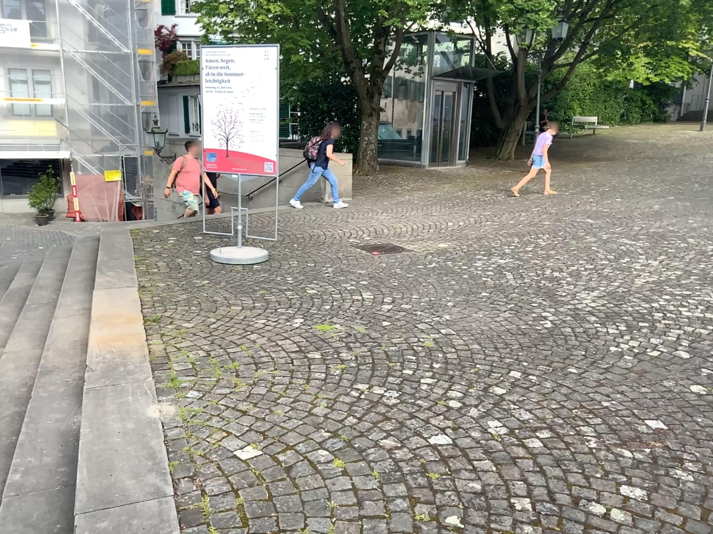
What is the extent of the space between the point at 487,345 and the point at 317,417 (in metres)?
1.64

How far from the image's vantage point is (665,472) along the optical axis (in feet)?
8.64

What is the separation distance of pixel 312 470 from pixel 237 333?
1.83m

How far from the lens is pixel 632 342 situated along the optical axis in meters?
4.24

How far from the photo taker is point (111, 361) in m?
3.63

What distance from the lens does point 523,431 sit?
2.98 m

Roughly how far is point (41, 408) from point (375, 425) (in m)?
1.90

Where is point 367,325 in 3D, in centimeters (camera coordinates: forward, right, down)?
(454, 13, 45)

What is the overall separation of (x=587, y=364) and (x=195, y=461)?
2.57 m

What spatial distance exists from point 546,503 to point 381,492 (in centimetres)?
66

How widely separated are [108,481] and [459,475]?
146 centimetres

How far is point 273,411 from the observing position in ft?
10.2

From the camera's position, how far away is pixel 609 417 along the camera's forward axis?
315cm

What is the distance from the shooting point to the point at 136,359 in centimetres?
371

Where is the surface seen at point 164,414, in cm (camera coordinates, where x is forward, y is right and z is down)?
(301, -94, 75)

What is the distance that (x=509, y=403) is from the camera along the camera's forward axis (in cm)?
330

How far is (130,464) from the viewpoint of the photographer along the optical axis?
2.55m

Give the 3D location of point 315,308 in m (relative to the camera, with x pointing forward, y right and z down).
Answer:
(4.89, -0.30, 0.34)
